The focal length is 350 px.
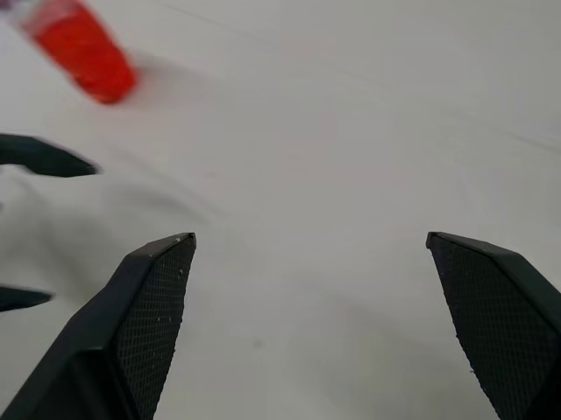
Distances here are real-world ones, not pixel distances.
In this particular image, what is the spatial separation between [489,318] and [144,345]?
0.072 m

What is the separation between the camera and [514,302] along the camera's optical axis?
0.218ft

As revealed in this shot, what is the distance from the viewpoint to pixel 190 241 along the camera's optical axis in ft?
0.328

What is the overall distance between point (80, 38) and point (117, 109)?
0.273 ft

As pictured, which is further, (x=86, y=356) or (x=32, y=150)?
(x=32, y=150)

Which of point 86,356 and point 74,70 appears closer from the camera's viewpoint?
point 86,356

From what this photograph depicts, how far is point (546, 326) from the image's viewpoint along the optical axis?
2.32 inches

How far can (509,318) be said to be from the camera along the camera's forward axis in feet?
0.222

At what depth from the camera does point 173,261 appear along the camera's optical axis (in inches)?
3.35

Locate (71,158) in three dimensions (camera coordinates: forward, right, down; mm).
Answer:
(229, -135, -37)

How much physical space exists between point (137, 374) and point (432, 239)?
0.084 meters

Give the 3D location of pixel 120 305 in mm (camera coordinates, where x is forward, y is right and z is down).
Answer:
(62, -28, 17)

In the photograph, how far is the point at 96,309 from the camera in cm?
6.2

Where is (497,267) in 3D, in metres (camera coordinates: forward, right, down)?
(0.072, 0.047, 0.011)

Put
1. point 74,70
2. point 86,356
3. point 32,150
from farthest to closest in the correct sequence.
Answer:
point 74,70, point 32,150, point 86,356

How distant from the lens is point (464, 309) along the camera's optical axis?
0.274 feet

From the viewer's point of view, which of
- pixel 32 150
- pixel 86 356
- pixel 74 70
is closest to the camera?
pixel 86 356

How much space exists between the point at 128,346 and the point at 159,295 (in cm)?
1.5

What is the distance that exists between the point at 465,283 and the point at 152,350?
0.240 feet

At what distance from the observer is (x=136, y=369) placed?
0.206ft

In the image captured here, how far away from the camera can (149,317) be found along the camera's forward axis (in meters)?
0.069

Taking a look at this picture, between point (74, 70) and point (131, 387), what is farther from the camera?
point (74, 70)
